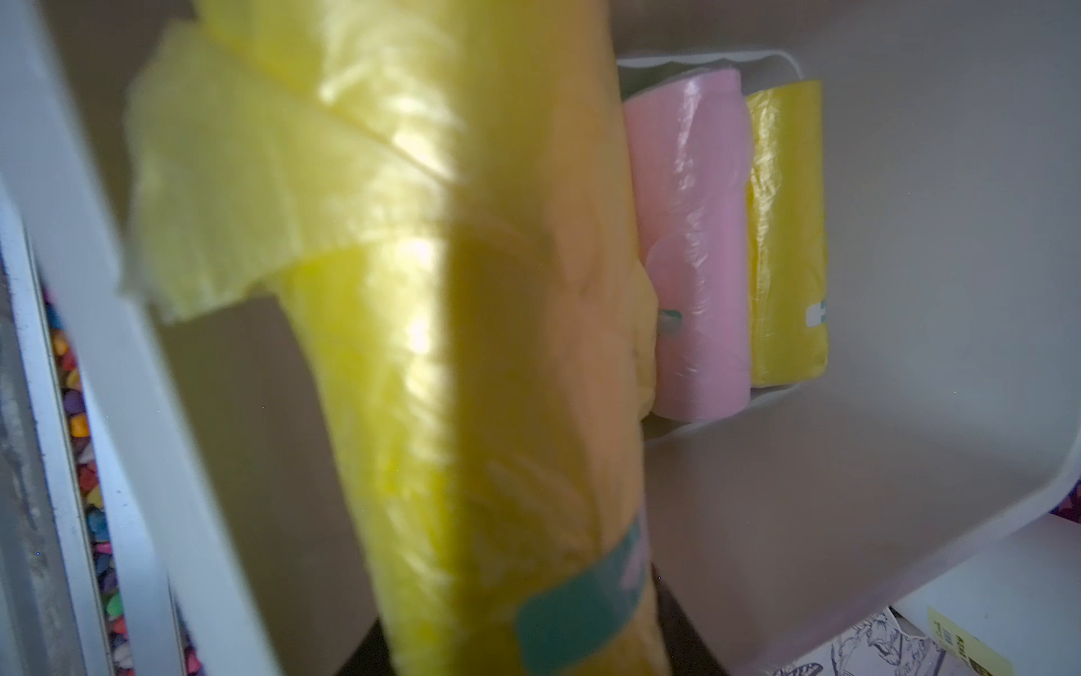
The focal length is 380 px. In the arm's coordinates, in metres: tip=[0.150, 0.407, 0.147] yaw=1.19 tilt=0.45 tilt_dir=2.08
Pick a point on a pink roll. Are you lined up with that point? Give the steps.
Pink roll: at (688, 118)
Going straight down, the gripper lands at: (493, 457)
Error right in the picture ≈ 0.074 m
Error up in the picture ≈ 0.120 m
Picture right, in the arm's axes = (cos(yaw), sin(yaw)) = (cos(1.19), sin(1.19)) = (0.372, 0.928)
Picture up, in the arm's axes = (-sin(yaw), cos(yaw)) = (-0.928, 0.372)
Move = error right × picture right + error up × picture up = 0.074 × (0.372, 0.928) + 0.120 × (-0.928, 0.372) = (-0.084, 0.113) m
New position = tip + move = (0.150, 0.407) + (-0.084, 0.113) = (0.066, 0.520) m
Length of the move = √((-0.084)² + 0.113²) = 0.141 m
Lined up (within 0.02 m)? 0.141 ≥ 0.02, so no
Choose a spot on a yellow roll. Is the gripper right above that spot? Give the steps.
Yellow roll: at (786, 203)
Going straight down, the gripper lands at: (493, 457)
Error right in the picture ≈ 0.132 m
Error up in the picture ≈ 0.095 m
Picture right, in the arm's axes = (cos(yaw), sin(yaw)) = (cos(1.19), sin(1.19)) = (0.372, 0.928)
Picture up, in the arm's axes = (-sin(yaw), cos(yaw)) = (-0.928, 0.372)
Move = error right × picture right + error up × picture up = 0.132 × (0.372, 0.928) + 0.095 × (-0.928, 0.372) = (-0.039, 0.158) m
New position = tip + move = (0.150, 0.407) + (-0.039, 0.158) = (0.111, 0.565) m
Length of the move = √((-0.039)² + 0.158²) = 0.163 m
Lined up (within 0.02 m)? 0.163 ≥ 0.02, so no
